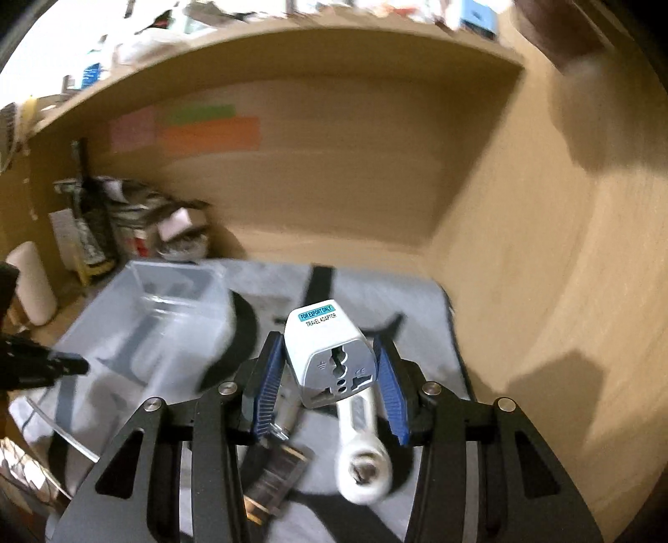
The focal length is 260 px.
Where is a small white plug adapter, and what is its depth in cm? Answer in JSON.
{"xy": [330, 357], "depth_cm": 10.0}
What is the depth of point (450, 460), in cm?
4.5
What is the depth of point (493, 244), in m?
0.234
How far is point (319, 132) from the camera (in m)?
0.376
